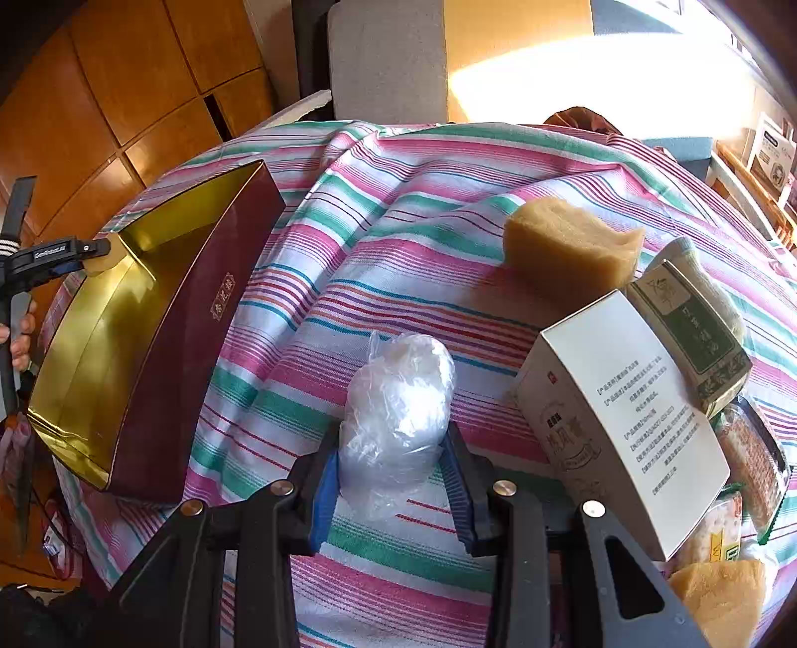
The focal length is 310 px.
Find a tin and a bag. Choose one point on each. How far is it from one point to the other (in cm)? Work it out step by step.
Tin: at (170, 359), depth ≈ 13.2 cm
Bag: at (399, 399), depth ≈ 10.0 cm
Gap in the image plane ≈ 12.2 cm
Depth gap = 13.2 - 10.0 = 3.2 cm
Total distance = √(gap in the image plane² + depth gap²) = √(12.2² + 3.2²) = 12.6 cm
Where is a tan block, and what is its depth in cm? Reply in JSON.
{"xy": [563, 249], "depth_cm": 12.7}
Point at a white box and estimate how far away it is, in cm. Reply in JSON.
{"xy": [628, 409], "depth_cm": 7.8}
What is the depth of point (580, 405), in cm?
8.7
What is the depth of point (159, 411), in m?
0.123
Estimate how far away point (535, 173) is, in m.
0.228
